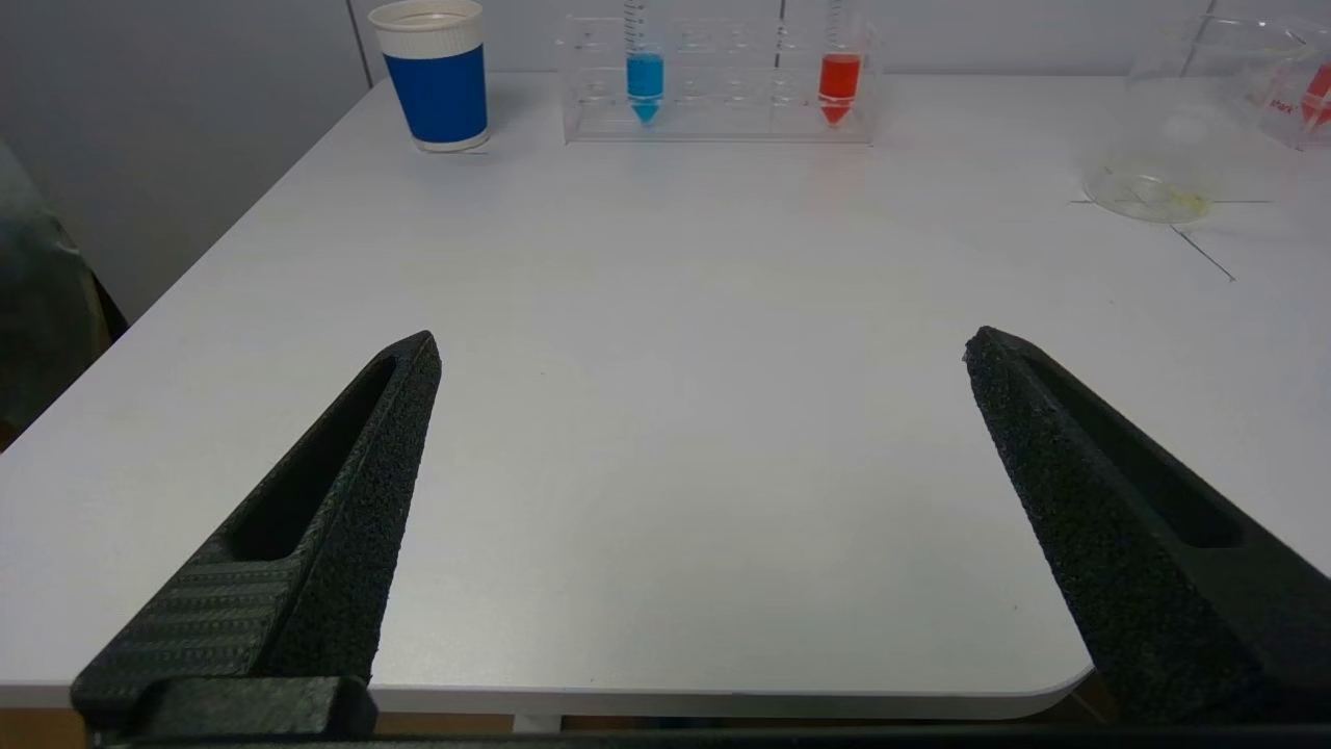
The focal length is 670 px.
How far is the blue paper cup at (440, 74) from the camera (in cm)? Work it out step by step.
Actual size: about 6.6 cm
Edge pixels: (390, 78), (485, 72)
Size in the image = sqrt((485 - 390)^2 + (78 - 72)^2) = 95 px
Depth = focal length * actual size / size in the image = 670 * 6.6 / 95 = 46.5 cm
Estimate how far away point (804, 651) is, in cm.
21.6
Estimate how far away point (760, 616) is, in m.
0.226
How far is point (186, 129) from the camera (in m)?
0.739
